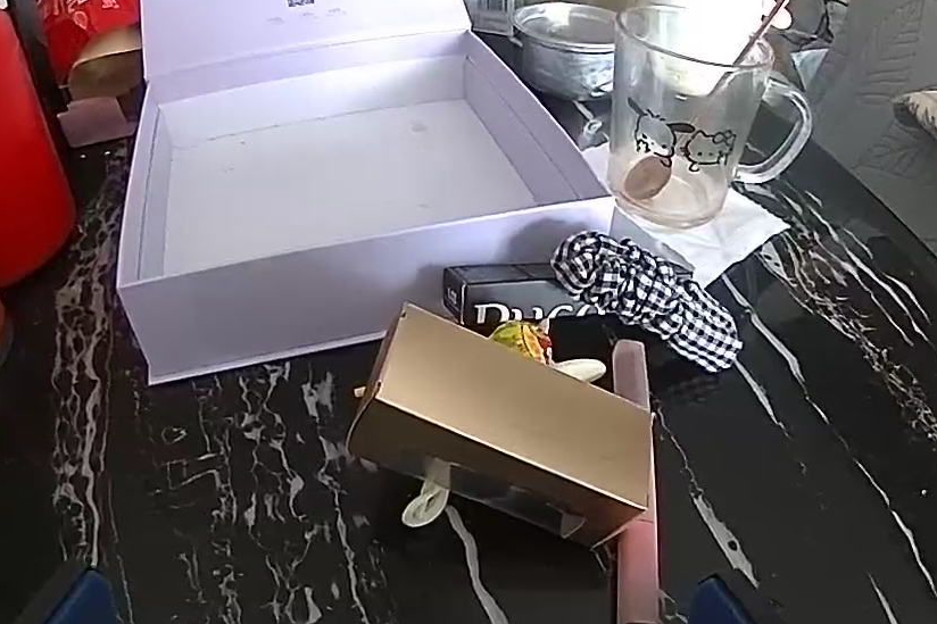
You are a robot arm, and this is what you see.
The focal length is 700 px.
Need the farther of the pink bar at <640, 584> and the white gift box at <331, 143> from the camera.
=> white gift box
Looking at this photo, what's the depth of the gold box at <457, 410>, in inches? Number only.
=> 8.6
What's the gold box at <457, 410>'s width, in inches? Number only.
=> 2.0
